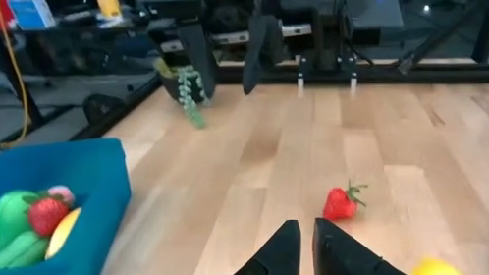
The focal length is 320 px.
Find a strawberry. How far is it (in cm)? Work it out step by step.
Position in the image: (48, 211)
Opposite edges: (46, 196), (49, 235)
Span in the image = √((49 − 46)² + (235 − 196)²) = 39 px
Actual span ≈ 3.7 cm
Distance = focal length × actual span / span in the image = 320 × 3.7 / 39 = 30.4 cm
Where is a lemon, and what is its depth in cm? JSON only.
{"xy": [434, 274], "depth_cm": 22.4}
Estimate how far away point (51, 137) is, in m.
2.325
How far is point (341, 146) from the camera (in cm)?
44.5
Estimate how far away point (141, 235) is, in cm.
32.0
